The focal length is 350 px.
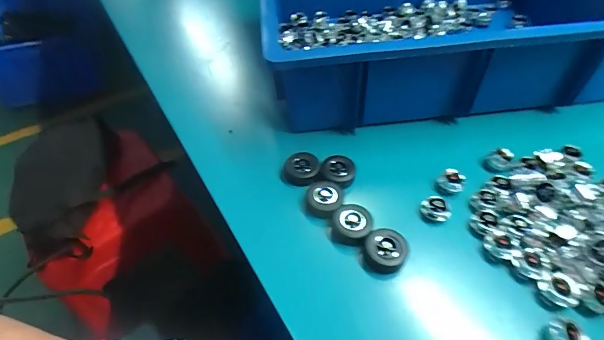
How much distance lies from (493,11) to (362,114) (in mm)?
374

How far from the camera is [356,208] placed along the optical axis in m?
0.34

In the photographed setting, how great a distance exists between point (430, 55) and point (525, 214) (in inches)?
7.08

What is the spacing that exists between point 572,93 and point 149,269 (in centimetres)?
75.0

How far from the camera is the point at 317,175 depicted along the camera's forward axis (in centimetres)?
37.1

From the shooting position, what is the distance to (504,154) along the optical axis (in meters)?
0.38

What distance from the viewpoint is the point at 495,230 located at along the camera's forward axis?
32.3 centimetres

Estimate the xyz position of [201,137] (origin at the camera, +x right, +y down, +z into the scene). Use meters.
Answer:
(-0.455, -0.145, 1.599)

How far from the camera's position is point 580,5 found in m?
0.72

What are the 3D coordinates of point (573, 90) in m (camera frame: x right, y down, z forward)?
(0.335, -0.098, 0.438)

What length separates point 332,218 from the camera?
13.50 inches

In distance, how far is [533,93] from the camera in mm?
445

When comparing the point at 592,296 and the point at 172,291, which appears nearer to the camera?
the point at 592,296

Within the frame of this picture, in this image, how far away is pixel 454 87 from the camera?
16.35 inches

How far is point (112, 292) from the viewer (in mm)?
701

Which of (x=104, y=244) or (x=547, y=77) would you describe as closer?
(x=547, y=77)

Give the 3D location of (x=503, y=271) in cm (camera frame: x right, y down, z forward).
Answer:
(17.6, 8.8, 30.9)

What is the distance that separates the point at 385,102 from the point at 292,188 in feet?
0.52

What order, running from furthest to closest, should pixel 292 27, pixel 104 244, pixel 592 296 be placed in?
pixel 104 244, pixel 292 27, pixel 592 296

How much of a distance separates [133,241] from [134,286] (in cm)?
9.5

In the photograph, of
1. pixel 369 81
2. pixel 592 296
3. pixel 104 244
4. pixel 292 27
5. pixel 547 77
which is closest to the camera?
pixel 592 296

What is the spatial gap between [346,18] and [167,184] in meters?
0.47
